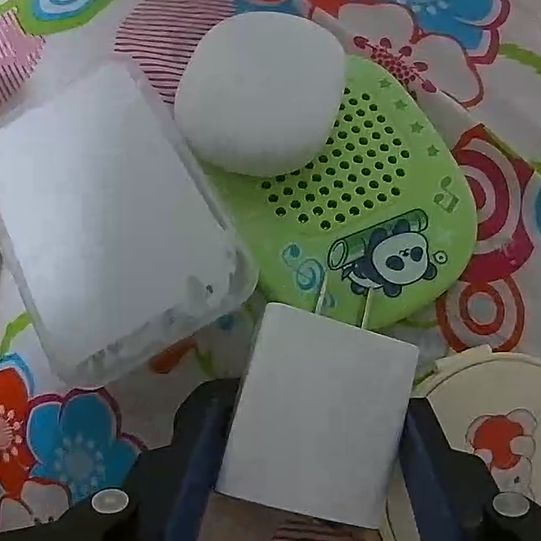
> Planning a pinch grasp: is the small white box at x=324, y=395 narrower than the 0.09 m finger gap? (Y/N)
Y.
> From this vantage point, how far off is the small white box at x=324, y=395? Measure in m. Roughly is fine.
0.11
